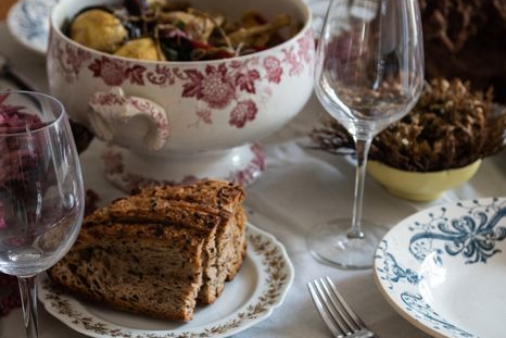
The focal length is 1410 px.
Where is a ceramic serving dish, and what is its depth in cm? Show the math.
Position in the image: (184, 92)
Edge pixels: (51, 90), (312, 73)
Size in pixels = sqrt((312 - 51)^2 + (90 - 73)^2) = 262 px
Physical size: about 20.1 cm
Depth = focal length * physical size / size in pixels = 1410 * 20.1 / 262 = 108.2 cm
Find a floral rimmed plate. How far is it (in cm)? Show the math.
Position in the image: (206, 321)
Edge pixels: (61, 321), (291, 282)
Size in pixels = sqrt((291 - 61)^2 + (321 - 282)^2) = 233 px
Physical size: about 16.3 cm
Depth = focal length * physical size / size in pixels = 1410 * 16.3 / 233 = 98.6 cm
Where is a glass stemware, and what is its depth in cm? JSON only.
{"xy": [365, 89], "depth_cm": 105.1}
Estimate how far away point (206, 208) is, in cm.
99.1
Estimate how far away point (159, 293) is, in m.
0.980
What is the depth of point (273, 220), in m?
1.130
